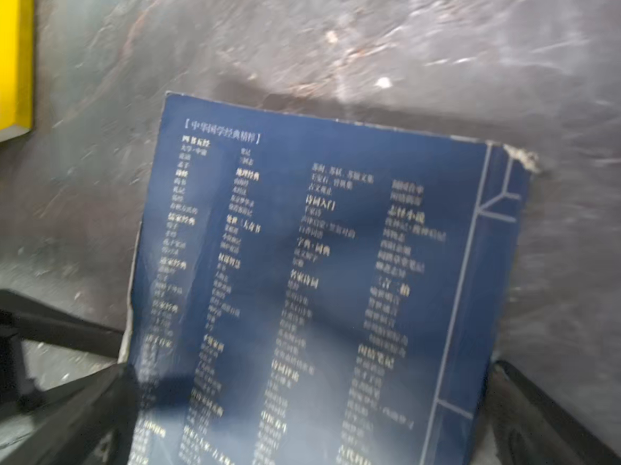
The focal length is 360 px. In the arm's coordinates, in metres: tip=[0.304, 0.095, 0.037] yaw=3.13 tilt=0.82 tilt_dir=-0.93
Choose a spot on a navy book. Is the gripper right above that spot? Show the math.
Navy book: pixel (324, 254)
Spot straight below the gripper: (323, 386)
Offset right in the image ≈ 0.002 m
Offset up in the image ≈ 0.034 m
Image right, in the arm's axes = (cos(yaw), sin(yaw)) = (cos(3.13), sin(3.13)) = (-1.000, 0.012)
Image up, in the arm's axes = (-sin(yaw), cos(yaw)) = (-0.012, -1.000)
Move = offset right × image right + offset up × image up = 0.002 × (-1.000, 0.012) + 0.034 × (-0.012, -1.000) = (-0.002, -0.034) m
Target = tip + move = (0.304, 0.095) + (-0.002, -0.034) = (0.302, 0.061) m
Distance to move = √((-0.002)² + (-0.034)²) = 0.034 m
Lined up (within 0.02 m)? 0.034 ≥ 0.02, so no
